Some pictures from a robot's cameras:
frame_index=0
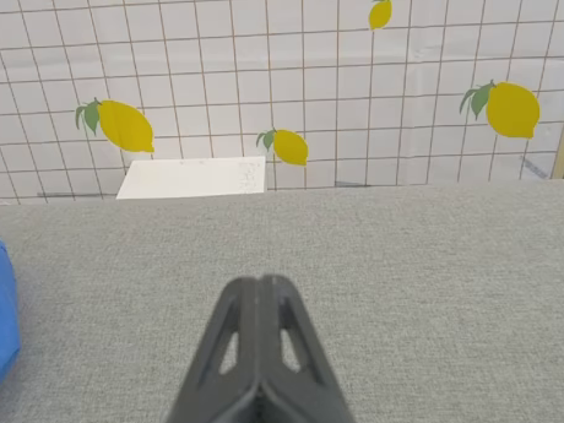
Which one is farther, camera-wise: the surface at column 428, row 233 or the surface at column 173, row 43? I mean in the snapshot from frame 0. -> The surface at column 173, row 43.
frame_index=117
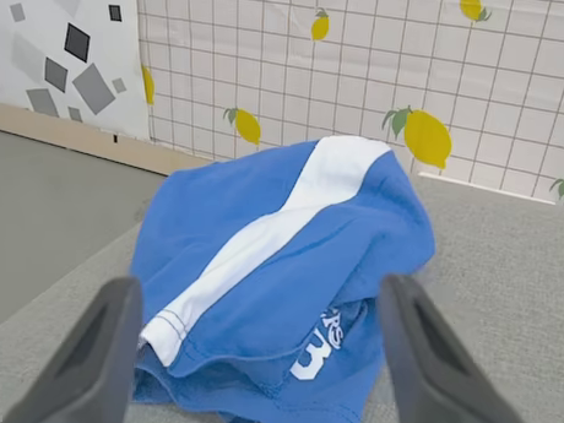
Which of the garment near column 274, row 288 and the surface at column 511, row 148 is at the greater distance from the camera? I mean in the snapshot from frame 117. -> The surface at column 511, row 148.
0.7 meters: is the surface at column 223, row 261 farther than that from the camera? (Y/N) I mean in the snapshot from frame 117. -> N.
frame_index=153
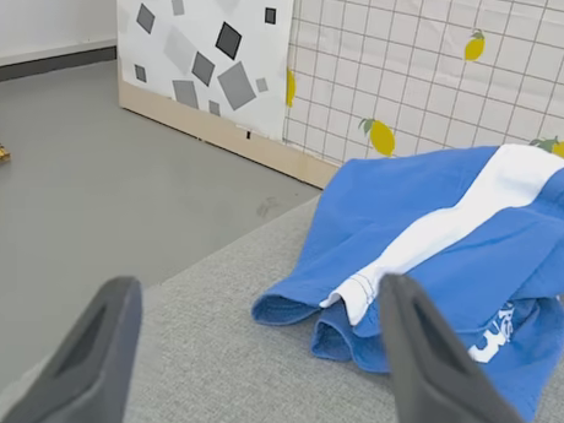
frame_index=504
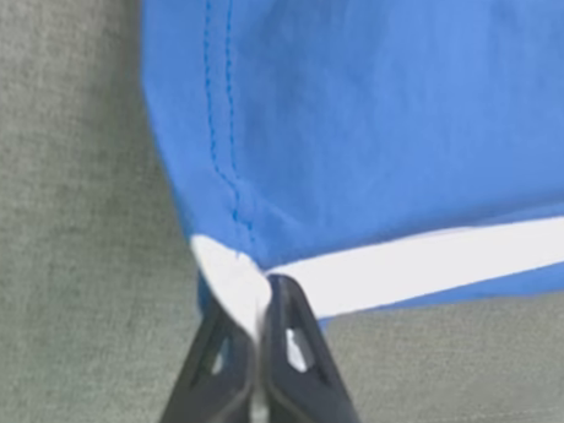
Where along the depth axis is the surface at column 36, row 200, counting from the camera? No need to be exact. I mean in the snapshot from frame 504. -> 0.12 meters.
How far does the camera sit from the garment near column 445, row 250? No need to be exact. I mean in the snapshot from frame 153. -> 0.34 meters.
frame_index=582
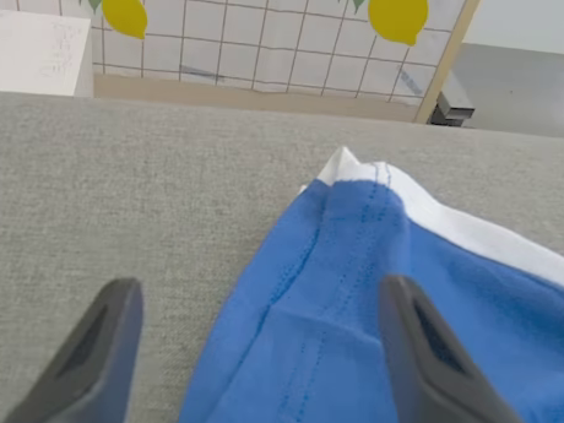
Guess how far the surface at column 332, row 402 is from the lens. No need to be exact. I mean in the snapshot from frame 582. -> 0.15 meters.
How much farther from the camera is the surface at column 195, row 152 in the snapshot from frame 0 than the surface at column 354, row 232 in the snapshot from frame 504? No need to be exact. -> 0.77 meters.
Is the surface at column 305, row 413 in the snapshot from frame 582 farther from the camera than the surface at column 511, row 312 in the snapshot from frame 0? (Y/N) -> N.
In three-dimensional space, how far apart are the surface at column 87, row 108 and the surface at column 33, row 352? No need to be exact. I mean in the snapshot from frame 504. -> 0.05 meters.
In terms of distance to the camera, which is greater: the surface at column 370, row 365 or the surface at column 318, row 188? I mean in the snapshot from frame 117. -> The surface at column 318, row 188.
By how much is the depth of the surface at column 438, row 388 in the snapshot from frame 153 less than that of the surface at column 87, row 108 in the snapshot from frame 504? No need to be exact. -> 0.04 meters.
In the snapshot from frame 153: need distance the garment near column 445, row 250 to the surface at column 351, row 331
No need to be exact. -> 0.08 meters.
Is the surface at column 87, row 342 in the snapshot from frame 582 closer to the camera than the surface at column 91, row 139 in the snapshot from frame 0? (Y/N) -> Y.
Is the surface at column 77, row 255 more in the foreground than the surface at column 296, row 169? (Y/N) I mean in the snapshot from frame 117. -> N.
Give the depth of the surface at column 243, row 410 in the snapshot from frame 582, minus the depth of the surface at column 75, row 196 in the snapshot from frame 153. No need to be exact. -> -1.06 meters.
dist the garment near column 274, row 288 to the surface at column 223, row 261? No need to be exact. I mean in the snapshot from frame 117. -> 0.03 meters.
